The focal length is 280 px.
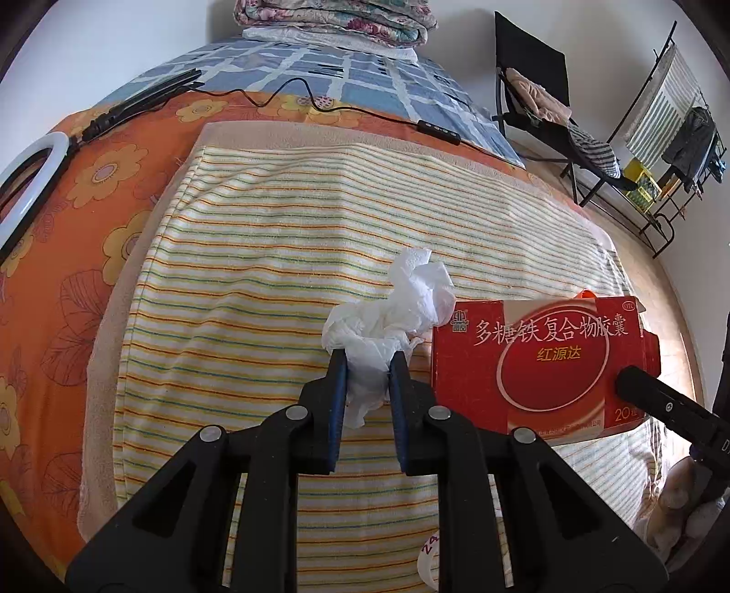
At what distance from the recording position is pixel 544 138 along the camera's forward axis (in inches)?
28.16

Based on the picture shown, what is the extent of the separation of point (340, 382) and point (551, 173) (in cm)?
190.2

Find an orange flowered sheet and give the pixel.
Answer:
(54, 237)

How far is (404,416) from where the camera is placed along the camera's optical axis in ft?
0.249

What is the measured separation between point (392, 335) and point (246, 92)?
1.316 ft

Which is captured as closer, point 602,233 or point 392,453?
point 392,453

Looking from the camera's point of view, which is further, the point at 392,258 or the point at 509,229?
the point at 509,229

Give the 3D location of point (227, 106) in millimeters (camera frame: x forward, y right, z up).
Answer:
(276, -179, 234)

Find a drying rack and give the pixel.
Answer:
(642, 84)

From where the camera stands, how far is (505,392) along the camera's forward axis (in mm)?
124

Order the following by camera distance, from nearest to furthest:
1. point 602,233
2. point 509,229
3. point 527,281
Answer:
point 527,281, point 509,229, point 602,233

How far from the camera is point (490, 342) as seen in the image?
5.45 inches

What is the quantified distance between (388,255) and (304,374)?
0.307 ft

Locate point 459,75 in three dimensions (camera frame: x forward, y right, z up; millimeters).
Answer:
(1179, 521, 1181)

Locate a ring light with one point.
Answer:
(27, 183)

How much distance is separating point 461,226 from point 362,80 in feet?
1.664

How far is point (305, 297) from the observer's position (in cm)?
15.1

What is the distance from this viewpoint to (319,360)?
135 mm

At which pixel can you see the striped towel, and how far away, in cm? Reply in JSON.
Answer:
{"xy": [273, 255], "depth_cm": 16.0}

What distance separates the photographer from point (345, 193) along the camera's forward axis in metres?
0.194

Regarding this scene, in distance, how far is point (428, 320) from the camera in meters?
0.121

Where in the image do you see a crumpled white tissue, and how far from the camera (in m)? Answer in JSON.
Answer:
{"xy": [397, 310], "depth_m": 0.120}

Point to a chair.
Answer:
(524, 54)
